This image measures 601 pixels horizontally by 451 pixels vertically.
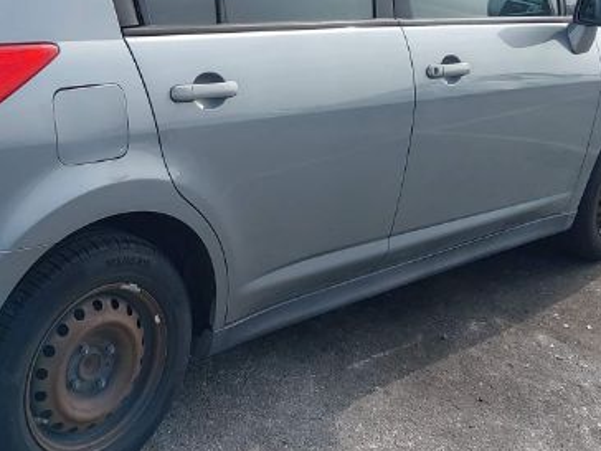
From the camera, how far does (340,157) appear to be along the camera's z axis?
3.43m

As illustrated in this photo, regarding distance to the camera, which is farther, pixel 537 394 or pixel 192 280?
pixel 537 394

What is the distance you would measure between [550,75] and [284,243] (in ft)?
4.48

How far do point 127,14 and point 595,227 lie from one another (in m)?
2.72

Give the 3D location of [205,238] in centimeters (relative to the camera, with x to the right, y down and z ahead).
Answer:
(-25, 4, 311)

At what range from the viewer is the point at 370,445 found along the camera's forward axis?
3545mm

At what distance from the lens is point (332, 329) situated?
14.0ft

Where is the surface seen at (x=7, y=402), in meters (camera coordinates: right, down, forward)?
(-0.70, 0.43, 2.77)

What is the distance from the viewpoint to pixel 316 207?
344cm

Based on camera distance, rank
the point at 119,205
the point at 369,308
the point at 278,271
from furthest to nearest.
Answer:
the point at 369,308 → the point at 278,271 → the point at 119,205

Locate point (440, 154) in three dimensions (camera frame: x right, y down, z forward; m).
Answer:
(0.44, -0.23, 3.82)

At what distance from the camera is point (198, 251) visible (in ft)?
10.4

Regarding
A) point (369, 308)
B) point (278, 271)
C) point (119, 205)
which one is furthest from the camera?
point (369, 308)

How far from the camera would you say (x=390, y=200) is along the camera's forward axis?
371cm

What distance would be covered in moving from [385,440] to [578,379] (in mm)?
905

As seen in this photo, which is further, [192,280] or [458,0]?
[458,0]

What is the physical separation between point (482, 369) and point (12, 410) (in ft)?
6.15

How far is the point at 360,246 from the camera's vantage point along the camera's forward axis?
146 inches

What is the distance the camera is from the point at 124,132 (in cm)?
279

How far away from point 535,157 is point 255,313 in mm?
1385

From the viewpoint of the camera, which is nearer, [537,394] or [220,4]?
[220,4]

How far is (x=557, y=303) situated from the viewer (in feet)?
15.6

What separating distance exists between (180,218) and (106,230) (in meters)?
0.22
